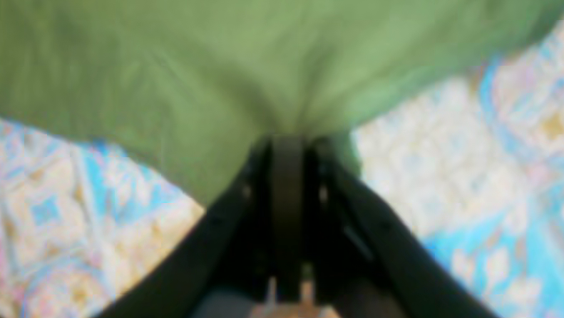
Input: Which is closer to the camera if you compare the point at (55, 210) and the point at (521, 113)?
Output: point at (521, 113)
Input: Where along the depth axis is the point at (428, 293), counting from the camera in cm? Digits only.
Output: 6.2
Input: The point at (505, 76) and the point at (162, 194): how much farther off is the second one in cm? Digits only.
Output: 6.0
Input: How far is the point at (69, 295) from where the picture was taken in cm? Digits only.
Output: 28.9
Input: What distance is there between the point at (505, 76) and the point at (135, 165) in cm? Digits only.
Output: 24.8
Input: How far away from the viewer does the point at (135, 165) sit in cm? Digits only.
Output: 28.8
